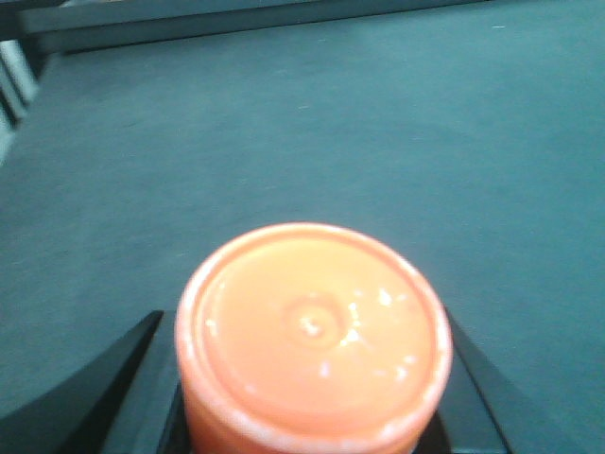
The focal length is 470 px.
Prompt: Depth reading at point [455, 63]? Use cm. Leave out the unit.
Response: 75

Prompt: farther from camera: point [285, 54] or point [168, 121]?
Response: point [285, 54]

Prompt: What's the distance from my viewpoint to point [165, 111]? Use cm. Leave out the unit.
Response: 71

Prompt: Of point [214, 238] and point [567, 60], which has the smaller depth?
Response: point [214, 238]

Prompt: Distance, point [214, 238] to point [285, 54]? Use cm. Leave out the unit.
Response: 44

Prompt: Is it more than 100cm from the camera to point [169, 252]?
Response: No.

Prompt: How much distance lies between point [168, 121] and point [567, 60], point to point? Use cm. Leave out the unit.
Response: 63

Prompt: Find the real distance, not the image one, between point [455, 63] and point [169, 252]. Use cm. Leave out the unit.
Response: 55

